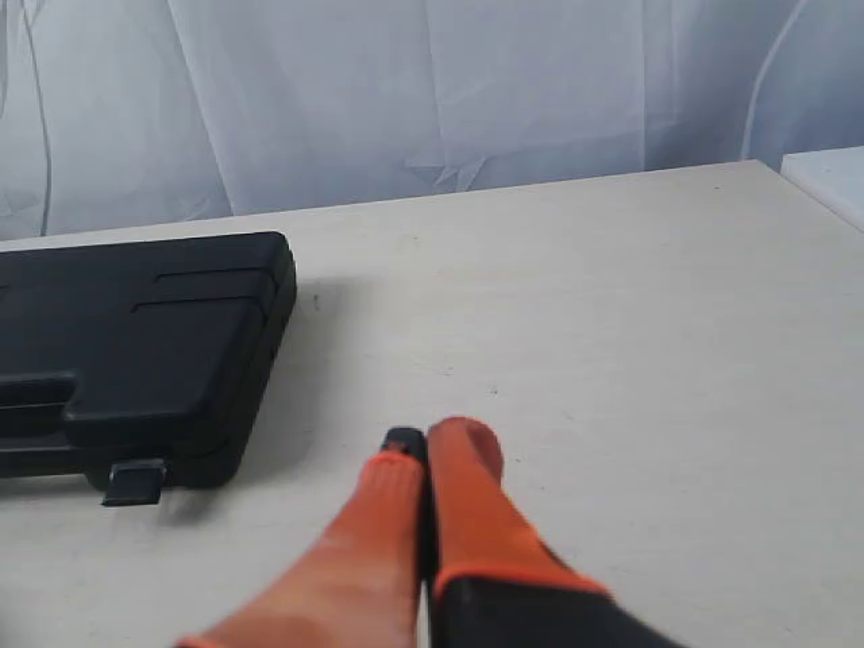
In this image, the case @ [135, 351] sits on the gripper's left.
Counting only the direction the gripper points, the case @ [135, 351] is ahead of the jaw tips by 25.2cm.
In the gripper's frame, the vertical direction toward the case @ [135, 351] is down.
